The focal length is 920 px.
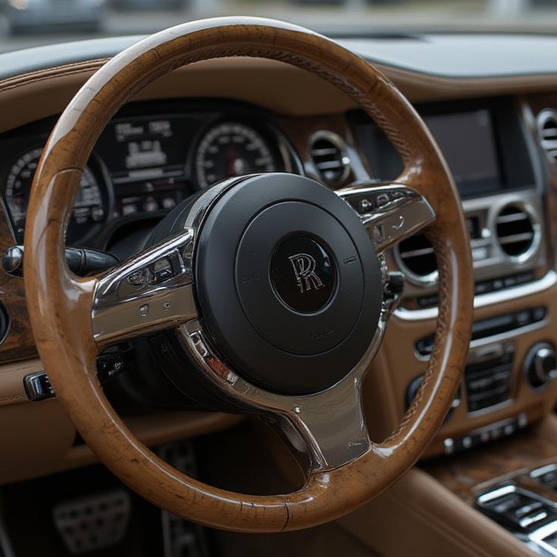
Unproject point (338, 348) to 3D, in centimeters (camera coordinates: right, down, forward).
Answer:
(8, 9, 119)

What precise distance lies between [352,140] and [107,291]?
843 millimetres

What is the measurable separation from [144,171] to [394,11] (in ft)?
55.4

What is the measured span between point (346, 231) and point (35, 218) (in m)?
0.41

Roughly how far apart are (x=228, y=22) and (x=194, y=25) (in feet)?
0.16

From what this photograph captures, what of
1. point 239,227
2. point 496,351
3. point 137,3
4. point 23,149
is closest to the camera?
point 239,227

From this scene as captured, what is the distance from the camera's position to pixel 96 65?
56.0 inches

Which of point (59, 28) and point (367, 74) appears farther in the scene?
point (59, 28)

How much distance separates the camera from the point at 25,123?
58.5 inches

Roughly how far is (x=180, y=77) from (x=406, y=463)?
0.73 metres

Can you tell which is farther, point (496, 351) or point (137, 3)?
point (137, 3)

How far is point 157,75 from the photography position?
3.81ft

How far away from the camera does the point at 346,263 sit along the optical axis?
1213mm

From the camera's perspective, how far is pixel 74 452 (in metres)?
1.63

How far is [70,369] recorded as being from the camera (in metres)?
1.04

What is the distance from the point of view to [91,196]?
60.9 inches

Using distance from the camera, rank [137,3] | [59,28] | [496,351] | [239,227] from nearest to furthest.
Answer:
[239,227], [496,351], [59,28], [137,3]

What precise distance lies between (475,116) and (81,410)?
1.30 meters

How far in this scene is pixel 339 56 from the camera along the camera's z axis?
1.28 m

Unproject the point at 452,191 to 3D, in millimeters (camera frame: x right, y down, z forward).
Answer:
(262, -130, 1386)

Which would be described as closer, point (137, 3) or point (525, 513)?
point (525, 513)

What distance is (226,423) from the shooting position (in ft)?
5.71

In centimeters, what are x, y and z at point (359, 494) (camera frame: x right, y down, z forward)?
(11, 28, 120)
